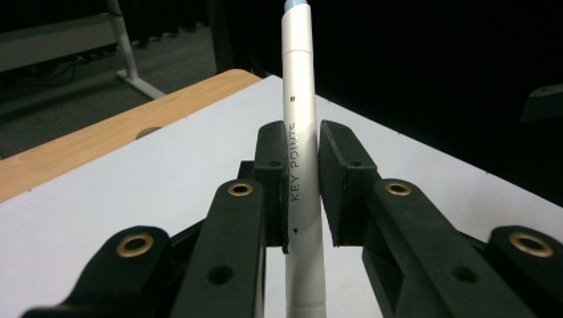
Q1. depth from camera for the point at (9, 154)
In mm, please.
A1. 1252 millimetres.

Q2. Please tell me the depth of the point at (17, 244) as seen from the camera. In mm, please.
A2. 261 millimetres.

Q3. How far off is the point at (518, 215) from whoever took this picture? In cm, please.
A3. 33.4 centimetres.

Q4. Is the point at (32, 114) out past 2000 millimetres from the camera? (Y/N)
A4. N.

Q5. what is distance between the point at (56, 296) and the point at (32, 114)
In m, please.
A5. 1.690 metres.

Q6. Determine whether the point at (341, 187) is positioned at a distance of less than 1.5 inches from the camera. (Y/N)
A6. N.

